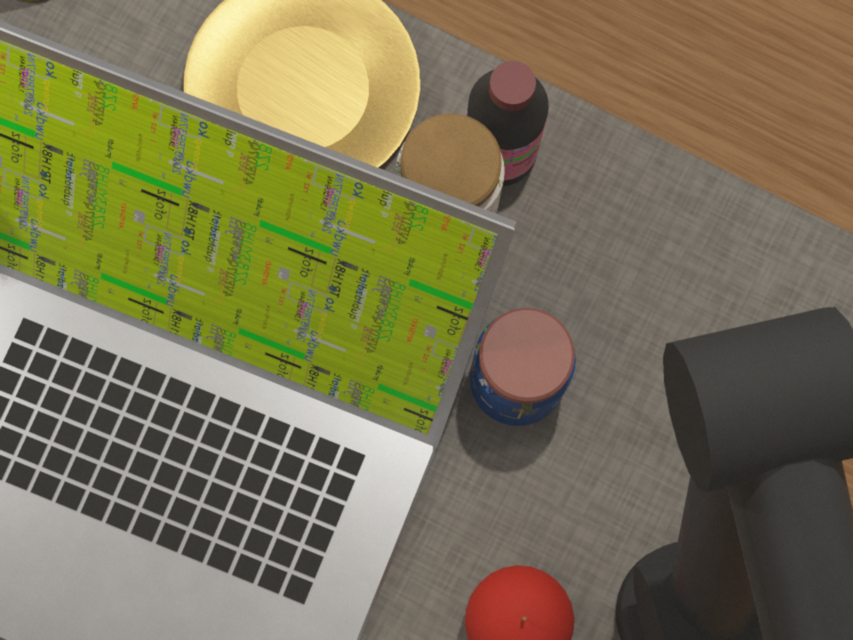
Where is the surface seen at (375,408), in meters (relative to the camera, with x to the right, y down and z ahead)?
(-0.036, 0.062, 1.104)

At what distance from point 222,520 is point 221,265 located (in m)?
0.180

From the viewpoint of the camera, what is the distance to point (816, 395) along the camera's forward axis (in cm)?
73.3

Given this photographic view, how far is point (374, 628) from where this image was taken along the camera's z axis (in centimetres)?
109.5

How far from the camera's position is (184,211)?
1.035 meters

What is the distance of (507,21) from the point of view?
1.956m

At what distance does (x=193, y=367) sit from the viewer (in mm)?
1121

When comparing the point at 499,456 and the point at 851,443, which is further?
the point at 499,456

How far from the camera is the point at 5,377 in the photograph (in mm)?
1116

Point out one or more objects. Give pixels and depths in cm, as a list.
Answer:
- plate (311, 71): 118.0 cm
- bottle (512, 115): 105.3 cm

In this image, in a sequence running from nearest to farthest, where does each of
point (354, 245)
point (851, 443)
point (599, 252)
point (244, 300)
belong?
point (851, 443)
point (354, 245)
point (244, 300)
point (599, 252)

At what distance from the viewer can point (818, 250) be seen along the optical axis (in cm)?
116.0

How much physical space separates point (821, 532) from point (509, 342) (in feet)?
1.071

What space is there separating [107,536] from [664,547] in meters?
0.383

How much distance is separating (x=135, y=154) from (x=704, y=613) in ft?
1.496

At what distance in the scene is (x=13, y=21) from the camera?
3.900 ft

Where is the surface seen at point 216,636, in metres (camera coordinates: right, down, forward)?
(-0.143, 0.216, 1.081)

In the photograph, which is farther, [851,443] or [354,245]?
[354,245]
